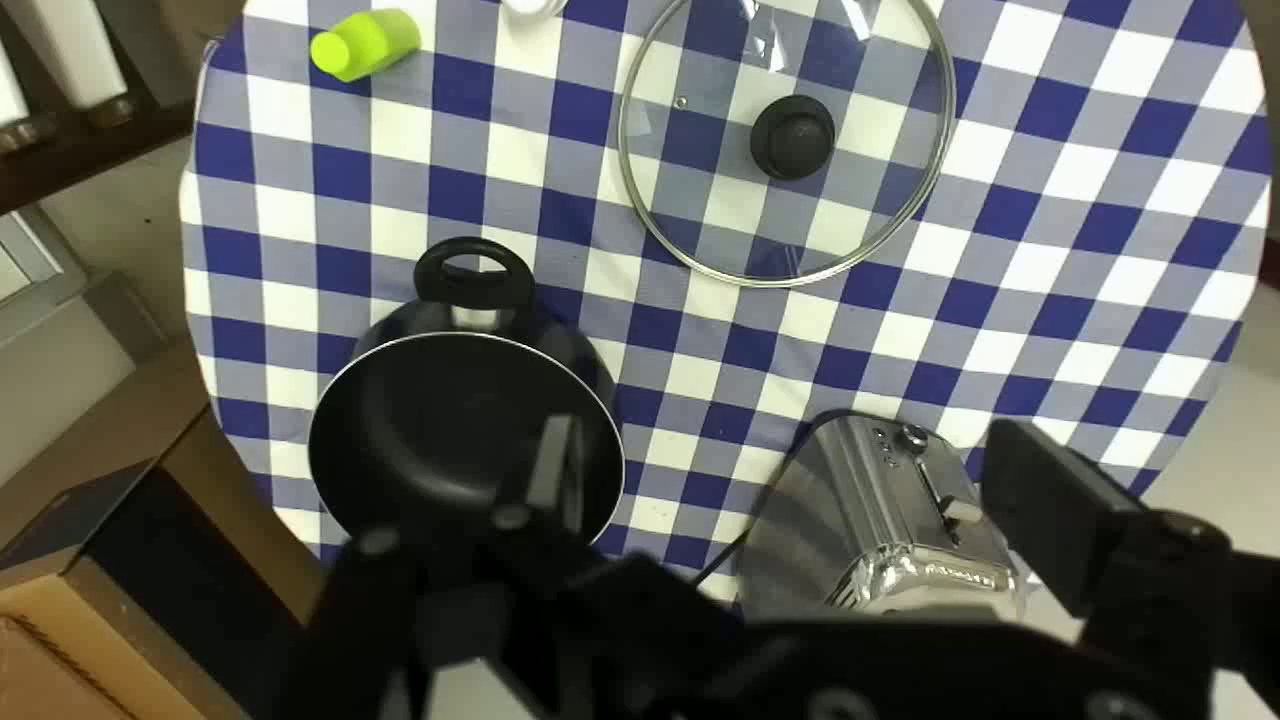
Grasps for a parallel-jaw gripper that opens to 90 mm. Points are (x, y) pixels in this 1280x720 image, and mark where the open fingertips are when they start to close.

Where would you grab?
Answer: [[746, 171], [832, 92]]

